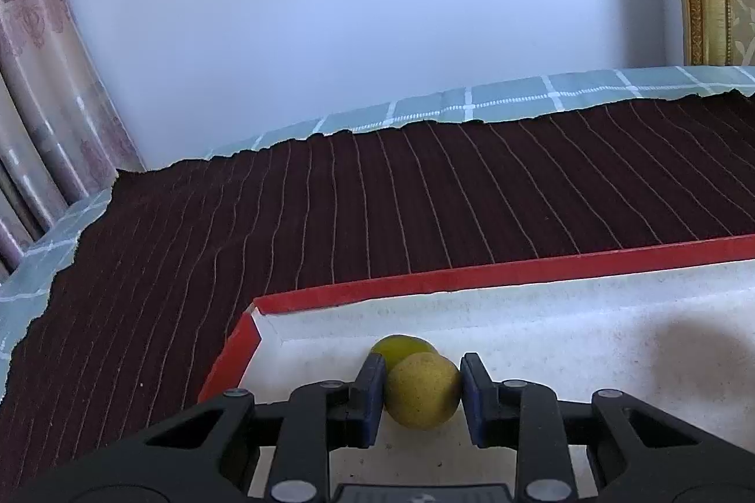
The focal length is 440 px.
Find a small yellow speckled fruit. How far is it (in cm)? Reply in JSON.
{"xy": [421, 387], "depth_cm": 12.9}
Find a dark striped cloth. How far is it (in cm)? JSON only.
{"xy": [189, 241], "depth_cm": 34.9}
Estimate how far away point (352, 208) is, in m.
0.320
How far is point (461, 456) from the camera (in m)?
0.161
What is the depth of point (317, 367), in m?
0.210
